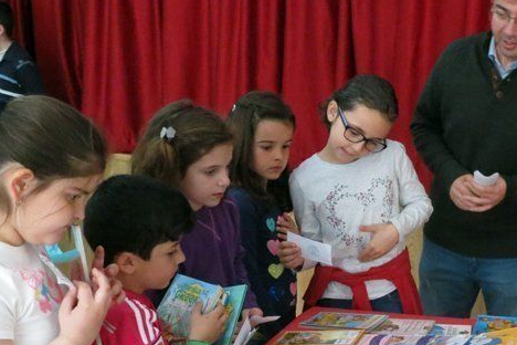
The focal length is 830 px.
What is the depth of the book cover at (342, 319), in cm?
221.1
